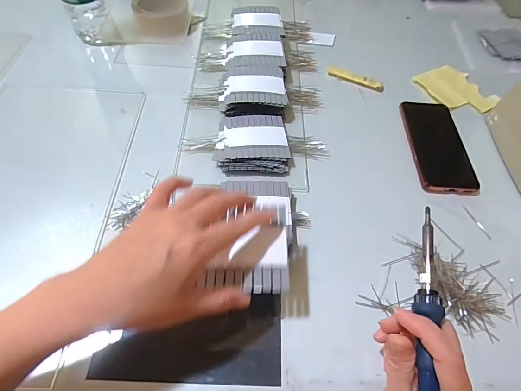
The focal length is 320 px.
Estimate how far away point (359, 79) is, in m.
0.524
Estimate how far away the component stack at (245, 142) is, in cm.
43.1
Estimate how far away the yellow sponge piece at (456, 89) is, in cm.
53.4
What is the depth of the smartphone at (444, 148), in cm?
45.7
